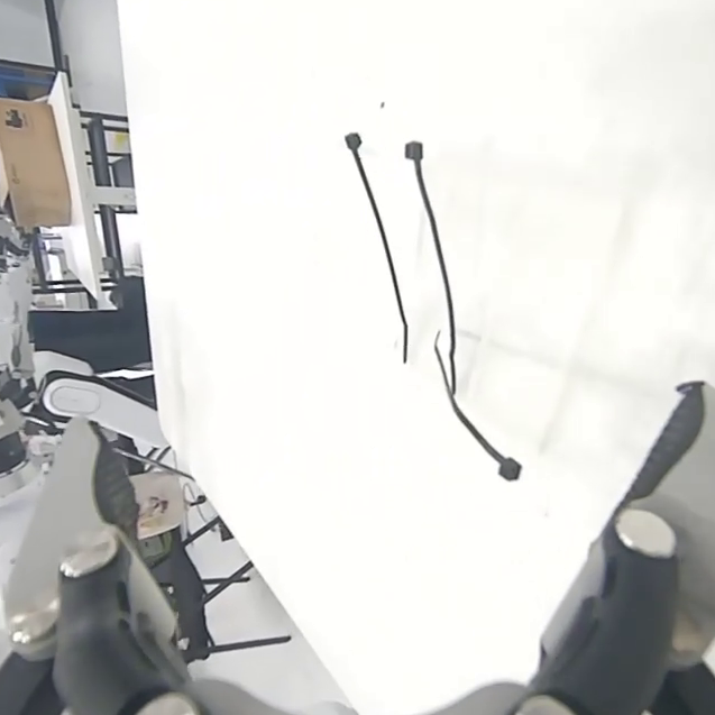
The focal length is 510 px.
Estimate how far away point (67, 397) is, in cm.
183.6
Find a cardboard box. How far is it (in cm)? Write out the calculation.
Pixel: (20, 126)
Opposite edges: (19, 100), (39, 227)
Size in pixels = sqrt((39 - 19)^2 + (227 - 100)^2) = 129 px
Actual size ≈ 36.9 cm
Distance = focal length * actual size / size in pixels = 510 * 36.9 / 129 = 145.9 cm
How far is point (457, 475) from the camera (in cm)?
21.4
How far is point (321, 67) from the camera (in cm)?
25.1
